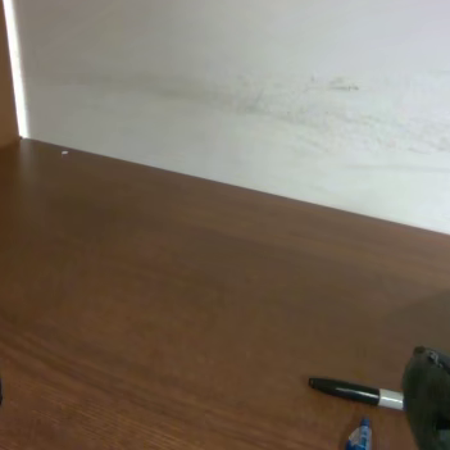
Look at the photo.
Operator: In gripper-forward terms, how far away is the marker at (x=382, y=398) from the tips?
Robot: 0.147m
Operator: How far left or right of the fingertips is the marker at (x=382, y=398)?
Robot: 0.131m right
